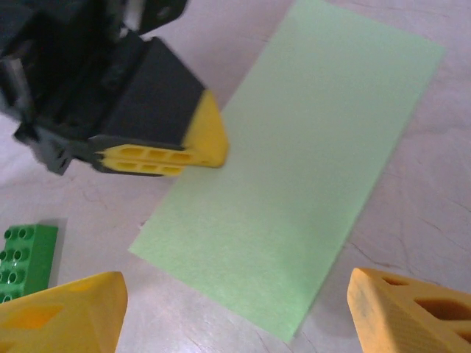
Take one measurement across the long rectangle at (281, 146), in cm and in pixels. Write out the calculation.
True size ≈ 10.2 cm
Endpoints: (223, 112), (367, 197)
Size in pixels = √((367 - 223)² + (197 - 112)²) = 167 px
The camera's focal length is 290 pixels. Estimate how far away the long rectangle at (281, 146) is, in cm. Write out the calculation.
Distance = focal length × true size / size in pixels = 290 × 10.2 / 167 = 17.7 cm
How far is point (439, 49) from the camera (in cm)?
17.7
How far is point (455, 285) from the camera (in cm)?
14.2
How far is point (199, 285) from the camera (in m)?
0.151
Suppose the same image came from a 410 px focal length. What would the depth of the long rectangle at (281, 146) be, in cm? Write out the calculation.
Distance = focal length × true size / size in pixels = 410 × 10.2 / 167 = 25.0 cm
